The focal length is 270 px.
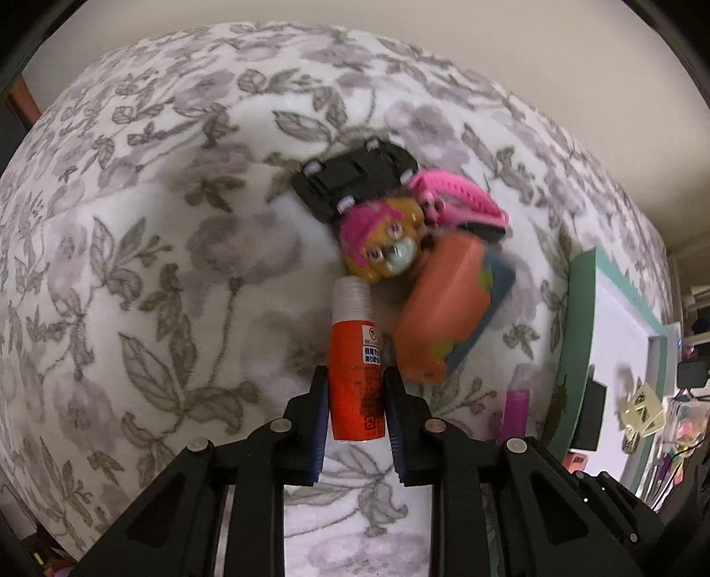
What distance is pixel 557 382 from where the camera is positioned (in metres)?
0.15

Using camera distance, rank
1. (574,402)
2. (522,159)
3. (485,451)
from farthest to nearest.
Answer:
(522,159) → (574,402) → (485,451)

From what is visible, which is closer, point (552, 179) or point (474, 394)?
point (474, 394)

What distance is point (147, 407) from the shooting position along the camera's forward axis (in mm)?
114

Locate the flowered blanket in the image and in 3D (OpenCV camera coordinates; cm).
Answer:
(155, 266), at (-11.7, -2.3, 12.9)

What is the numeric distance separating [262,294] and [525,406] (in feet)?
0.52

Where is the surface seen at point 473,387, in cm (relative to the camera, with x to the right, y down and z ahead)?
(7.0, 4.8, 14.4)

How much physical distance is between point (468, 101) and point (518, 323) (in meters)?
0.22

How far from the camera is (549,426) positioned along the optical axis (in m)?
0.14

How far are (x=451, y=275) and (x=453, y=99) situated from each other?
0.22m

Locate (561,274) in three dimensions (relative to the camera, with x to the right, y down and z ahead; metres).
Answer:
(0.167, -0.025, 0.172)

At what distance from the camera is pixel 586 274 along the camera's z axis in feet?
0.49

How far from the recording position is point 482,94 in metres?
0.21

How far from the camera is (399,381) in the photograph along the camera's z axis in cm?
10.5

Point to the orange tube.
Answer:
(355, 377)

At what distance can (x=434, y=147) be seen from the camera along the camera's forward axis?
172 mm

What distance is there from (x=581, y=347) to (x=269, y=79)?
0.33m

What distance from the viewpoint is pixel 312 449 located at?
0.07 meters

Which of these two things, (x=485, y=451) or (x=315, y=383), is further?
(x=315, y=383)
